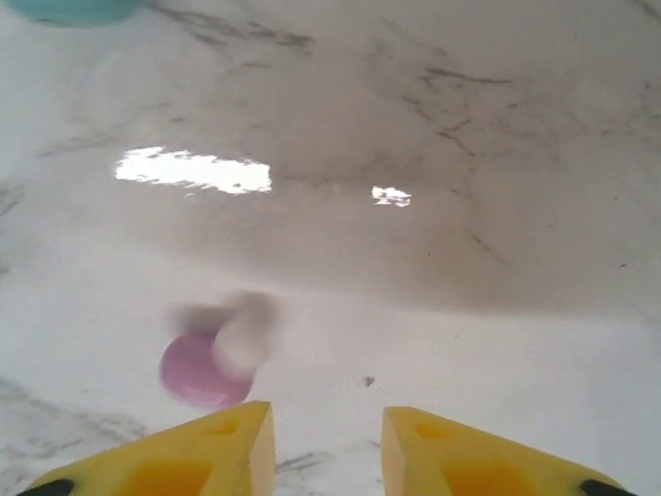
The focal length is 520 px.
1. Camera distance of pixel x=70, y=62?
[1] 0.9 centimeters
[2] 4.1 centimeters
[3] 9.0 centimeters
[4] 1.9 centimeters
3
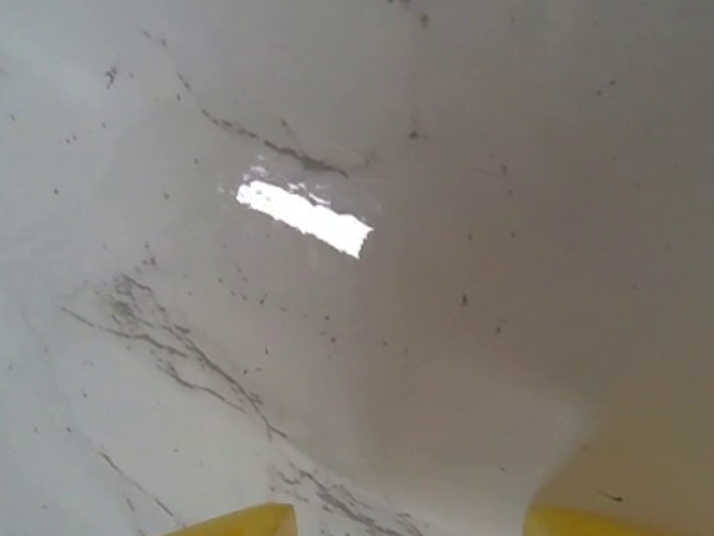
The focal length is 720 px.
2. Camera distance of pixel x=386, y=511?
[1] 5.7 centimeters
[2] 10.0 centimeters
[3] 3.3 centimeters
2
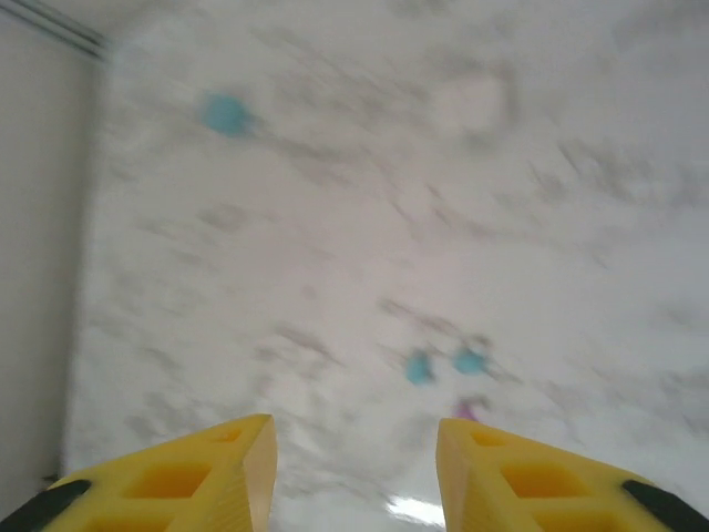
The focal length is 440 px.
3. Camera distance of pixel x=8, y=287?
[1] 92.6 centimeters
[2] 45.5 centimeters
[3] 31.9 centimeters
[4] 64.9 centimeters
4
